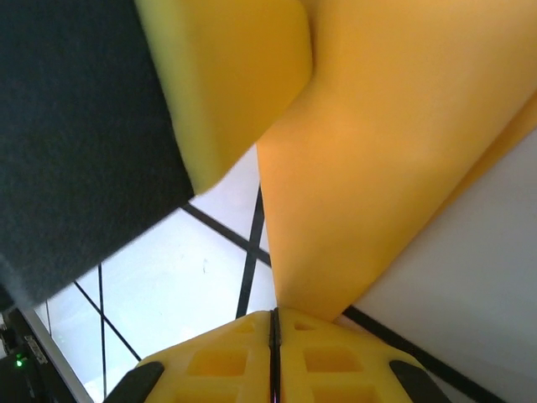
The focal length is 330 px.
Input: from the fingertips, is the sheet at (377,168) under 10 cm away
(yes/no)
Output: Yes.
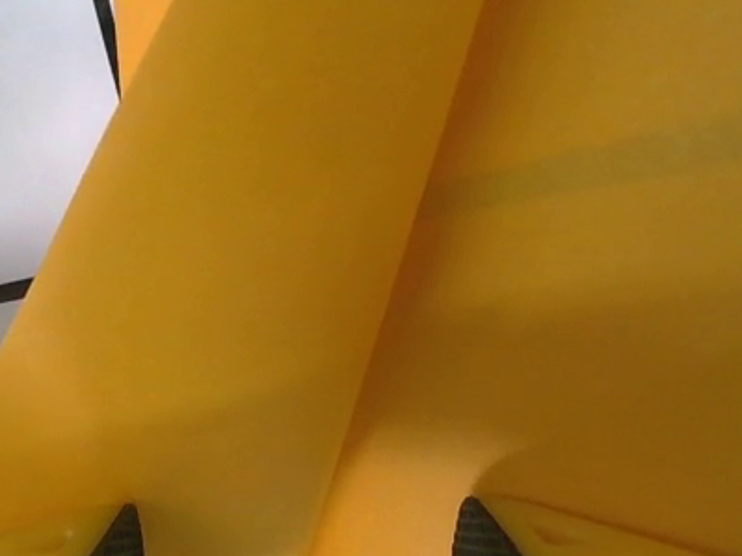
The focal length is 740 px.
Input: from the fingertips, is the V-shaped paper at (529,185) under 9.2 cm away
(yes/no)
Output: Yes.
